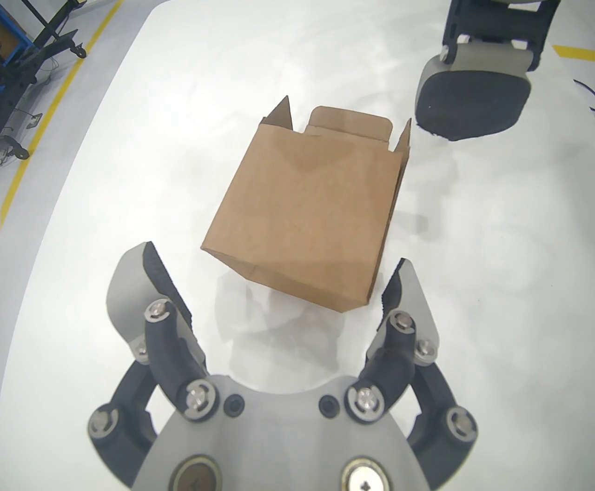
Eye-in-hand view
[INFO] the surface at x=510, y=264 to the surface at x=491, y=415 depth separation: 1 in
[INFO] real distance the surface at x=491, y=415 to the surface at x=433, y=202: 6 in
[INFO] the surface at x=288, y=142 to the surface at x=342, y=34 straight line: 11 in
